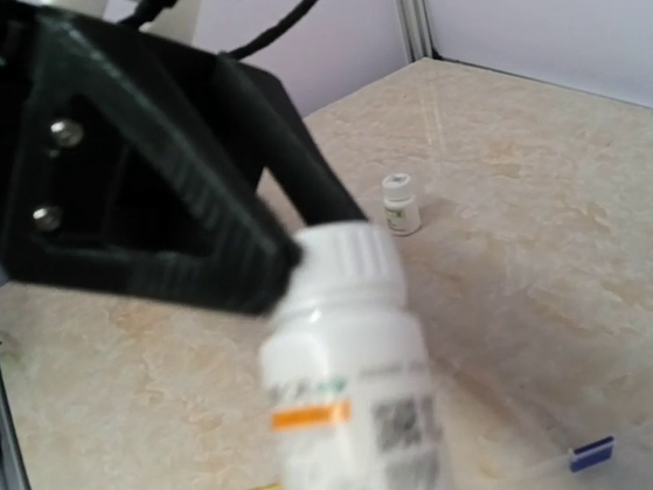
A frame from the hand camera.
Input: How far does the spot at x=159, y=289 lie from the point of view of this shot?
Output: The depth is 12.0 cm.
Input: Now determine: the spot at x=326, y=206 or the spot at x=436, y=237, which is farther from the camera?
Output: The spot at x=436, y=237 is deeper.
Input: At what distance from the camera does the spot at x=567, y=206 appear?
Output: 50.8 cm from the camera.
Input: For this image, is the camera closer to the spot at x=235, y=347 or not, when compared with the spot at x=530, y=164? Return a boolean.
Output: true
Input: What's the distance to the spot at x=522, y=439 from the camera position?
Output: It's 33.8 cm away.
